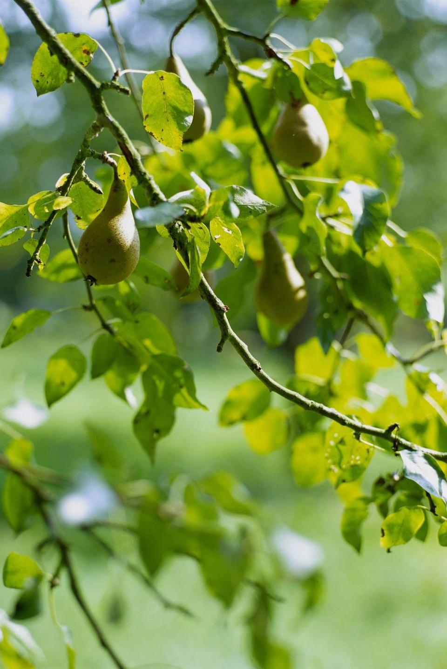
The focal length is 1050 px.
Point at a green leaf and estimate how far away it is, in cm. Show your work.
Pixel: (166, 108)
Edges: (160, 70), (174, 148)
Apparent size = √((174 - 160)² + (148 - 70)²) = 79 px
Actual size ≈ 6.7 cm
Distance from the camera = focal length · actual size / apparent size = 1050 · 6.7 / 79 = 89.1 cm
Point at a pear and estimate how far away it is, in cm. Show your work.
Pixel: (111, 240)
Edges: (102, 283), (122, 181)
Apparent size = √((122 - 102)² + (283 - 181)²) = 104 px
Actual size ≈ 8.5 cm
Distance from the camera = focal length · actual size / apparent size = 1050 · 8.5 / 104 = 85.8 cm
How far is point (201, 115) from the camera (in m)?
1.055
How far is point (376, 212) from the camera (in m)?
0.963
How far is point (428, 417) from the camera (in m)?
1.089
